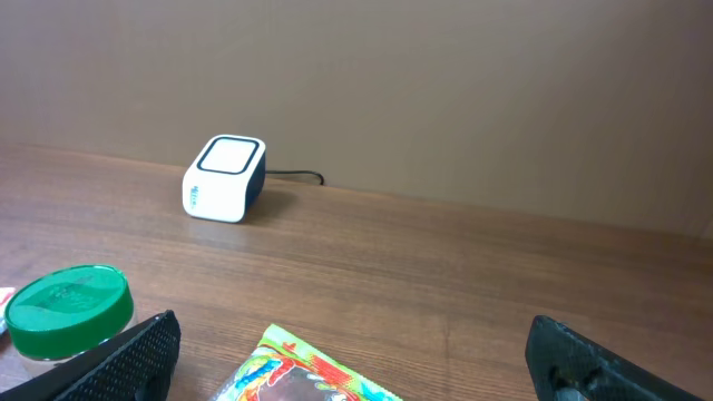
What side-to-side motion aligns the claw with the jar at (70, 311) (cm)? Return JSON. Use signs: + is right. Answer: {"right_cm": -17.6}
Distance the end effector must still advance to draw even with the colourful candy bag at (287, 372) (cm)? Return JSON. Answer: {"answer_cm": 10.6}
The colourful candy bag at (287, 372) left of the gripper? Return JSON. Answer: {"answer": true}
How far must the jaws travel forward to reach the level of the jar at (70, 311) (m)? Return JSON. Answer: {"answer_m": 0.100}
